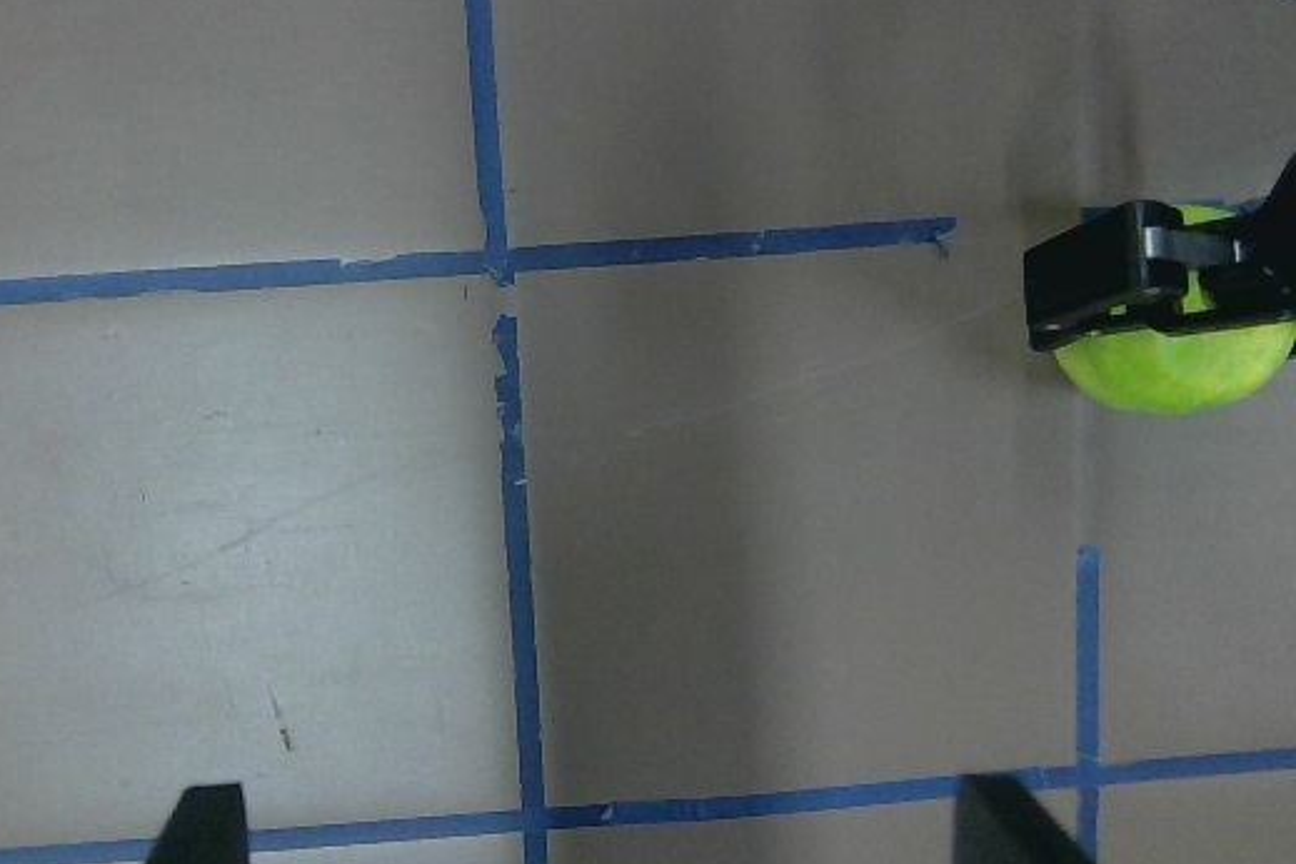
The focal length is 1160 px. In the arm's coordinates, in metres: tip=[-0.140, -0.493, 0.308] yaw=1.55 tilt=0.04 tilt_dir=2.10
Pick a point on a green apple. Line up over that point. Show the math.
Green apple: pixel (1174, 355)
Spot straight below the gripper: (511, 460)
Gap right in the picture: about 0.235 m
Gap up in the picture: about 0.042 m
Picture right, in the arm's axes = (cos(yaw), sin(yaw)) = (cos(1.55), sin(1.55)) = (0.021, 1.000)
Picture up, in the arm's axes = (-sin(yaw), cos(yaw)) = (-1.000, 0.021)
Move = gap right * picture right + gap up * picture up = 0.235 * (0.021, 1.000) + 0.042 * (-1.000, 0.021) = (-0.037, 0.236) m
Goal = tip + move = (-0.140, -0.493) + (-0.037, 0.236) = (-0.177, -0.257) m
Distance to move = sqrt((-0.037)^2 + 0.236^2) = 0.239 m
Lined up already (within 0.02 m)? 0.239 >= 0.02, so no
